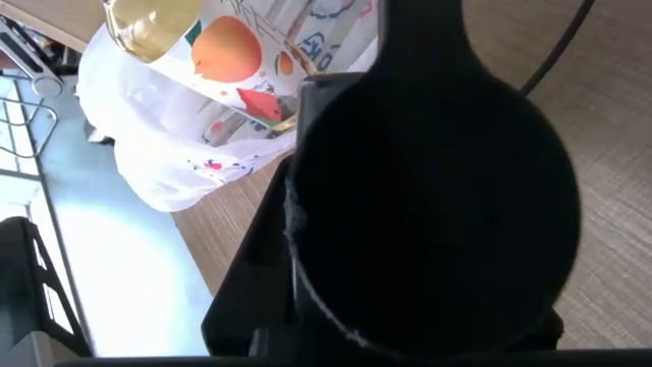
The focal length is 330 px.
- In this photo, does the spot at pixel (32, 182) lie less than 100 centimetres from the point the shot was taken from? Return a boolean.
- False
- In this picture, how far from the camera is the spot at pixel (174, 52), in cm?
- About 19.4 centimetres
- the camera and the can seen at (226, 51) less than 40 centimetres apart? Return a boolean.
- True
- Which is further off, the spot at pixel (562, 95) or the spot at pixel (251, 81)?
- The spot at pixel (251, 81)
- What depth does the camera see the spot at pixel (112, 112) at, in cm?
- About 24.6 centimetres
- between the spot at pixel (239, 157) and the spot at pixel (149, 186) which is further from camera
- The spot at pixel (149, 186)
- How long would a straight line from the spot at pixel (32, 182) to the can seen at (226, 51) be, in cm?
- About 269.6 centimetres
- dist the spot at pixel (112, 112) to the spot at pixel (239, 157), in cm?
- About 9.9 centimetres
